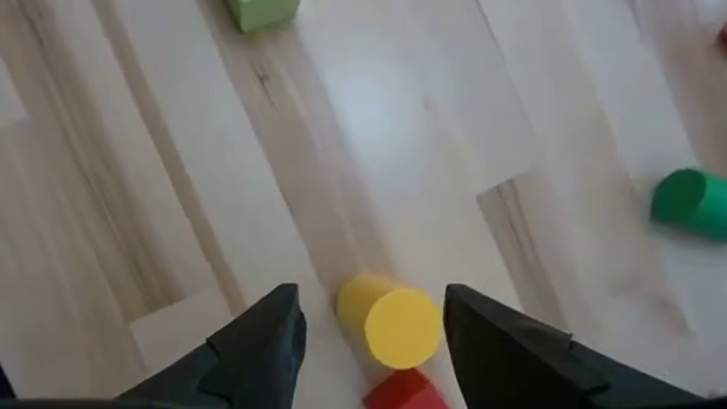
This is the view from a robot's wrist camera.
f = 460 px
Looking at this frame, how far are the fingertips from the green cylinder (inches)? approx. 8.2 in
